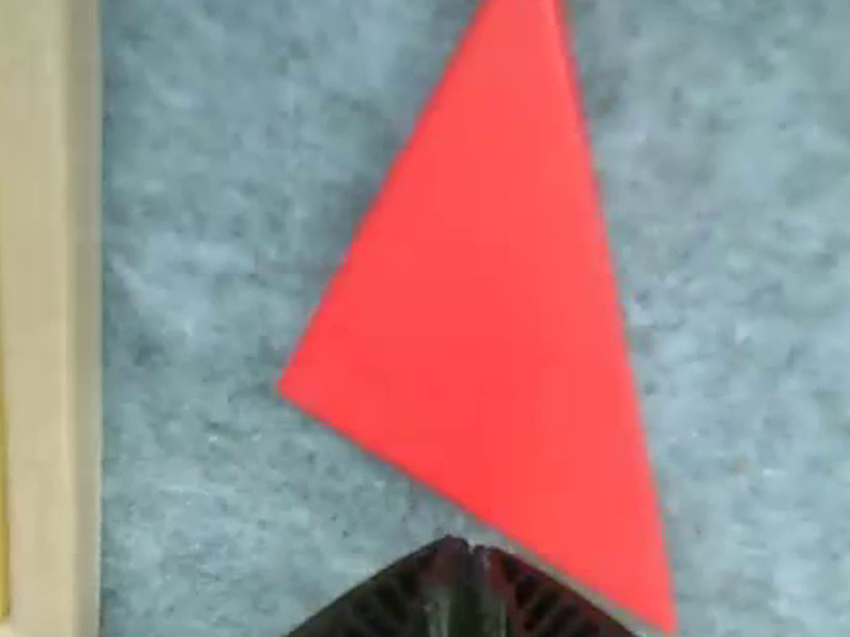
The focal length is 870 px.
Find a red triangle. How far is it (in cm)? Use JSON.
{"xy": [460, 350], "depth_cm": 11.7}
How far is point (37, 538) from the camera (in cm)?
13.5
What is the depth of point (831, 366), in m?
0.13
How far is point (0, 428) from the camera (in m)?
0.13
